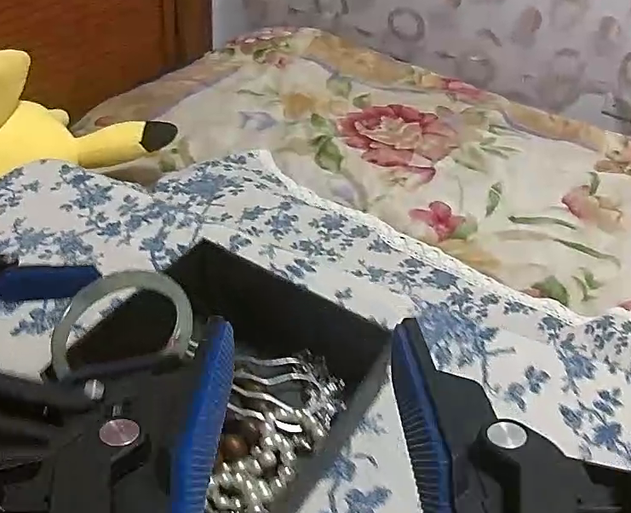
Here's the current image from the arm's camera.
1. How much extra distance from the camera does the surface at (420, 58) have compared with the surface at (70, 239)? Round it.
63 inches
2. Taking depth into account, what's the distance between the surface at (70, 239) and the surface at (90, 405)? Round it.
10 inches
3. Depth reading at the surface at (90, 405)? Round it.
6 inches
